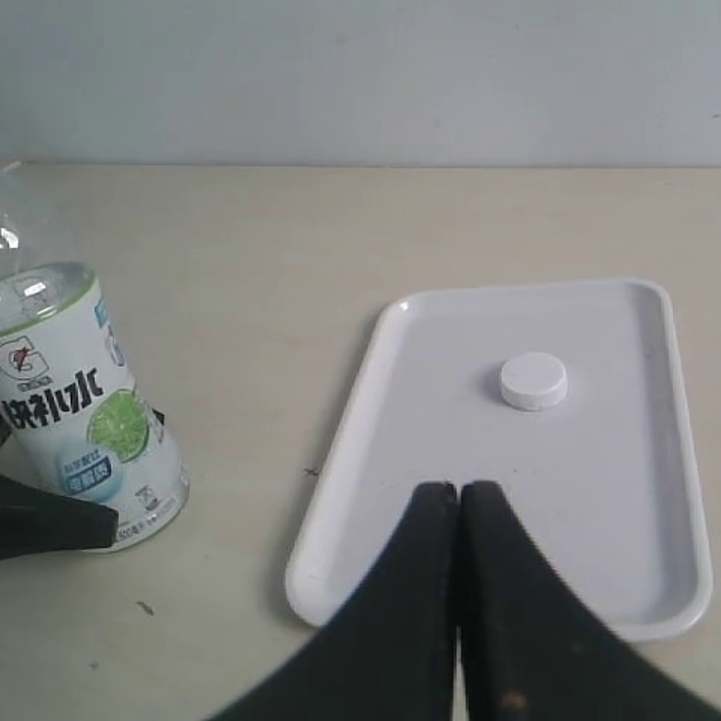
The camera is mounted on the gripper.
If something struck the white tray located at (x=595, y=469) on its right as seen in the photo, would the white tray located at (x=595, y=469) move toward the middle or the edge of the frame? the middle
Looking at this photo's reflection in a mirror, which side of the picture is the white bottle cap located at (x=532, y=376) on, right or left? left
